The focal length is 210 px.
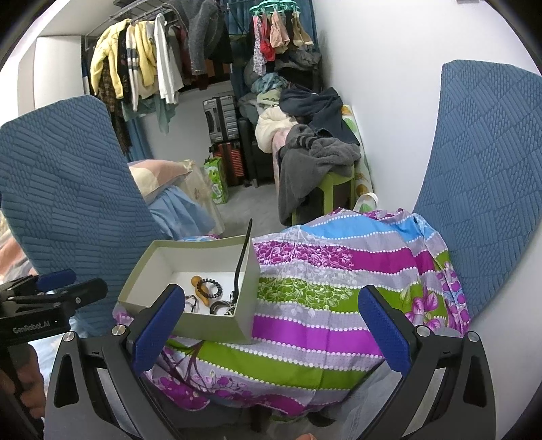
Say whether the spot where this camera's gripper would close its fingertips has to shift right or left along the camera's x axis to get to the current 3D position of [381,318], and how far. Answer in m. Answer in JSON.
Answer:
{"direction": "right", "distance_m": 0.051}

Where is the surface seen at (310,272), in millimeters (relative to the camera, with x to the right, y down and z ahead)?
(90, 102, 442)

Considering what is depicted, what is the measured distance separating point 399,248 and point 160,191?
70.2 centimetres

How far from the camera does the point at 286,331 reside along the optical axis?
1.081ft

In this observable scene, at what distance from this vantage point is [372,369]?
0.26m

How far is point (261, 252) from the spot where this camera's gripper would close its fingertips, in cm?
36.7

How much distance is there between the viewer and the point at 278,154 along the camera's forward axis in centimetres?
106.5

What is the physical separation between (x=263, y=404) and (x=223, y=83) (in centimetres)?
240.6

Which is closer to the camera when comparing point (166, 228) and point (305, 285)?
point (305, 285)

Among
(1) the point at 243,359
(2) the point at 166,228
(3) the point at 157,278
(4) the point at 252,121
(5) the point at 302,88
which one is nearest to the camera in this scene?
(1) the point at 243,359

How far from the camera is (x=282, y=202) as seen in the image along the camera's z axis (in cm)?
111.3

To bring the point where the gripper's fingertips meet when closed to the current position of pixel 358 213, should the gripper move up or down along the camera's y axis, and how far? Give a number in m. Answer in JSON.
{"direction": "up", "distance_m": 0.071}

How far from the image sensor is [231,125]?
5.136ft

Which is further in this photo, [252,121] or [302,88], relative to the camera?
[252,121]

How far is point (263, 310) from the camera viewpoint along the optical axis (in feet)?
1.24

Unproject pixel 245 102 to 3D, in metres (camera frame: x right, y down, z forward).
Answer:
(-0.212, -1.086, 1.601)

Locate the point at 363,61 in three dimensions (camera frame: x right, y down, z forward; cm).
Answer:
(43.4, -75.8, 66.3)

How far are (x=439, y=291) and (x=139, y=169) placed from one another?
34.11 inches

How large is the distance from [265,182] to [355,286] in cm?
157.1

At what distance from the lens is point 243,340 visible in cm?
30.9

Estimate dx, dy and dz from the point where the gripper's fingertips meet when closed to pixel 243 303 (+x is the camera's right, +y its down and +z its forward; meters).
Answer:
(-0.042, 0.084, 0.175)

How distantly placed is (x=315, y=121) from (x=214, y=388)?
1.17 meters

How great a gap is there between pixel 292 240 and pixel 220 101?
1.48 m

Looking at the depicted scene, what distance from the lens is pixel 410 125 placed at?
1.638 feet

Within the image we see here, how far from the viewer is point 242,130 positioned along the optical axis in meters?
1.54

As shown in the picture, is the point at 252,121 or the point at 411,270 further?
the point at 252,121

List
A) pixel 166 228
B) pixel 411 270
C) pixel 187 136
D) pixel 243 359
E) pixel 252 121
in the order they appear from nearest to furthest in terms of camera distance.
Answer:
pixel 243 359 → pixel 411 270 → pixel 166 228 → pixel 252 121 → pixel 187 136
